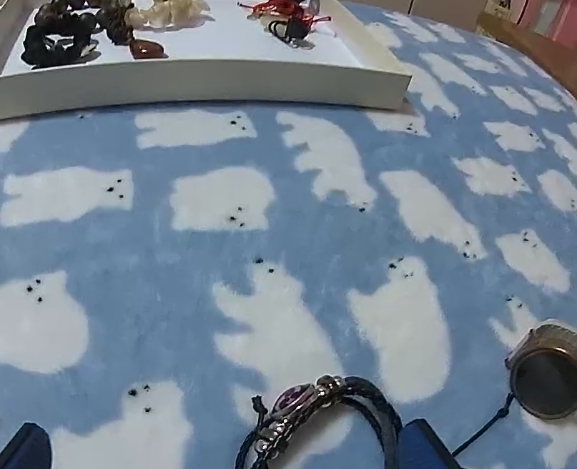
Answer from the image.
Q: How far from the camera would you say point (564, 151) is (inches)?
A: The camera is 15.7 in from point (564, 151).
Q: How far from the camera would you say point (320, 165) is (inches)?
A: The camera is 10.8 in from point (320, 165).
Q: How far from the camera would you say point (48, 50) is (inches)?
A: The camera is 11.5 in from point (48, 50).
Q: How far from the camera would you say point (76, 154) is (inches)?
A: The camera is 9.4 in from point (76, 154).
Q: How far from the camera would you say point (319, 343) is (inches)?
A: The camera is 7.5 in from point (319, 343).
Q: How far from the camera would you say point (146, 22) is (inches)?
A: The camera is 14.3 in from point (146, 22).
